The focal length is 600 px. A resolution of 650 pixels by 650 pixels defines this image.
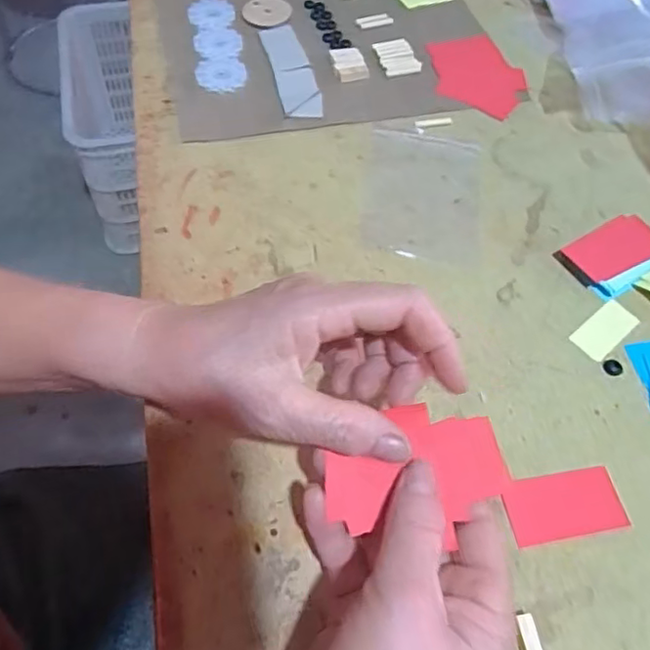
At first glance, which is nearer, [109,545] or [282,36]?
[109,545]

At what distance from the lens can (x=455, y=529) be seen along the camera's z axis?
256 millimetres

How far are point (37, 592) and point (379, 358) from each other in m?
0.30

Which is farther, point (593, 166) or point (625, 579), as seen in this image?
point (593, 166)

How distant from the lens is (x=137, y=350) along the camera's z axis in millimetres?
258

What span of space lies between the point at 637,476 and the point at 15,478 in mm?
437

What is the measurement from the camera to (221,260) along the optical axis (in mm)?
376

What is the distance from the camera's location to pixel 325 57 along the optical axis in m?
0.49

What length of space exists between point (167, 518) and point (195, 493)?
1.7 cm

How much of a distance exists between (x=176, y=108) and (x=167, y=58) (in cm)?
6.6

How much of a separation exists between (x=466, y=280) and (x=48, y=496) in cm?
35.6

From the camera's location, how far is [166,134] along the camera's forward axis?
42.5 centimetres

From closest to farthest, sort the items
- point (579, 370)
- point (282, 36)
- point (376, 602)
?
1. point (376, 602)
2. point (579, 370)
3. point (282, 36)

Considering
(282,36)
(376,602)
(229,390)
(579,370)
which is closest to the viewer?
(376,602)

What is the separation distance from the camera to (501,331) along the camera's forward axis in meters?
0.37

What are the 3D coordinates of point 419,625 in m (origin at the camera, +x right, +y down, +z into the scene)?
(0.032, 0.100, 0.215)

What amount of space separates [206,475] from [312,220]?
180 millimetres

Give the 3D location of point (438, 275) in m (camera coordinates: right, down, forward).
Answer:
(0.071, -0.032, 0.380)

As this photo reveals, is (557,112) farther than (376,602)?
Yes

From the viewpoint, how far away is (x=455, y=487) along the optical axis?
0.26 meters

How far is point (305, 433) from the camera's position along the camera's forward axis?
0.25 m

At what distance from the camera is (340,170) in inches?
16.89

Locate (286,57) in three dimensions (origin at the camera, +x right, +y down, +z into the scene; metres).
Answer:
(-0.032, -0.221, 0.477)
